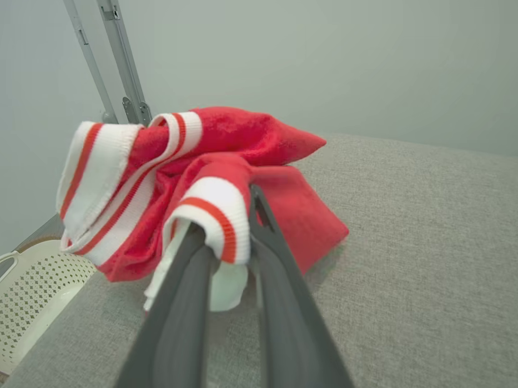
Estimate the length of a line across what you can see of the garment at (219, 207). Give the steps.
Real span ≈ 14.0 cm
Edges: (64, 226), (318, 196)
Apparent span = √((318 − 64)² + (226 − 196)²) = 256 px
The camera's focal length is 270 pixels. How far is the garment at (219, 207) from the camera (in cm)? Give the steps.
Depth = focal length × real span / apparent span = 270 × 14.0 / 256 = 14.8 cm
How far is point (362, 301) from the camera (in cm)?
17.5
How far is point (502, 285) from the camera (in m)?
0.168
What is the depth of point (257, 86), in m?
0.672
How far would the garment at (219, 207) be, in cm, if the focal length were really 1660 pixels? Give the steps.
Depth = focal length × real span / apparent span = 1660 × 14.0 / 256 = 90.8 cm
